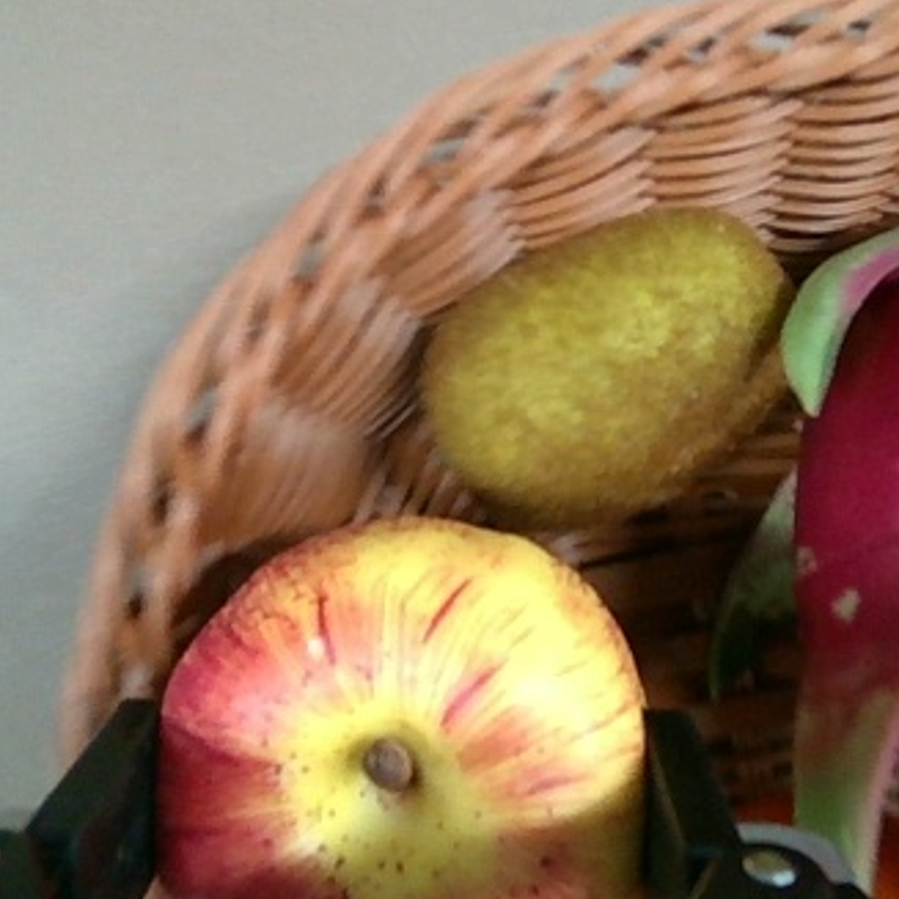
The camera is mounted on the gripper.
**In which direction, leftward or rightward from the camera, would a sideways sweep of the small yellow-green fruit near (603, 358) bring it into contact with the apple?**
Leftward

**Calling sorted(objects, key=lambda o: o.y) on pixel coordinates with y pointing down, which is first, the small yellow-green fruit near (603, 358) or the apple?**
The small yellow-green fruit

**Which appears later when sweeping across the photo from left to right, the small yellow-green fruit near (603, 358) or the apple?**
The small yellow-green fruit

